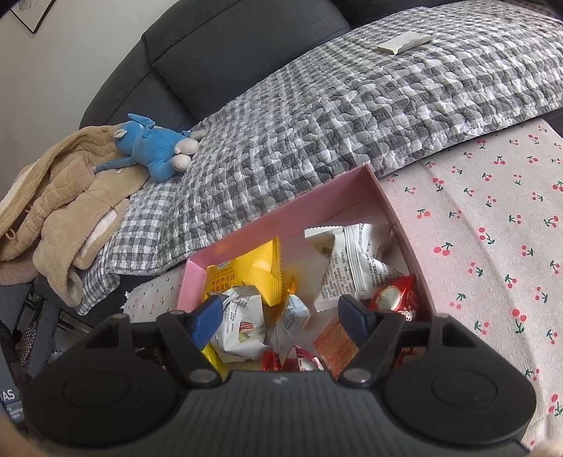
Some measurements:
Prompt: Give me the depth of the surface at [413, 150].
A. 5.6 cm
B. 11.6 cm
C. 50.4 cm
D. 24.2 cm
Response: D. 24.2 cm

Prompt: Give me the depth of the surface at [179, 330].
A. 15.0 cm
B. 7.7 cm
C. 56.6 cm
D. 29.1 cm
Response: B. 7.7 cm

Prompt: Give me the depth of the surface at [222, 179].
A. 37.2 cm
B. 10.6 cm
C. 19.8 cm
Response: A. 37.2 cm

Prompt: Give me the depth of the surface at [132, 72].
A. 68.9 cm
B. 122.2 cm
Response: A. 68.9 cm

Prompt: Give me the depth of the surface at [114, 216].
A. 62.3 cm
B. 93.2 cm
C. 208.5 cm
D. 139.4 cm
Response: A. 62.3 cm

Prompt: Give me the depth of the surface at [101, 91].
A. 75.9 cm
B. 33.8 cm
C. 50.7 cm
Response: A. 75.9 cm

